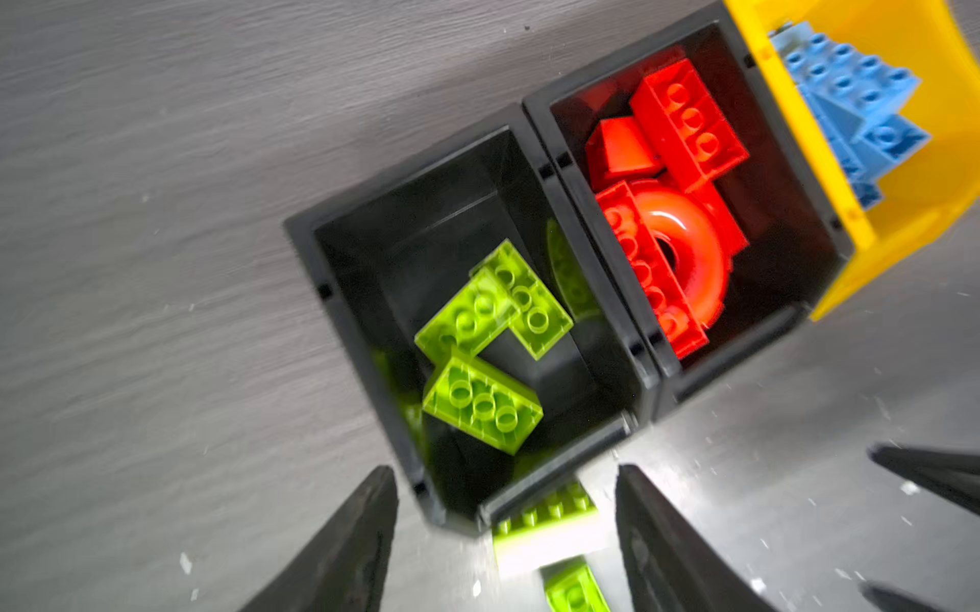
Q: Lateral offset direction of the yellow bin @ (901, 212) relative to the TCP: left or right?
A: Right
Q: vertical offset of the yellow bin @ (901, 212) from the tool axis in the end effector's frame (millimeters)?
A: Up: 30 mm
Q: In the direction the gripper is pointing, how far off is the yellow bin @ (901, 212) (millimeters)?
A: Around 162 mm
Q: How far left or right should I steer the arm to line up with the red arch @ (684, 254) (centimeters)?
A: Right: 11.2 cm
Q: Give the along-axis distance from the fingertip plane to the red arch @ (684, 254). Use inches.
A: Around 5.2 in
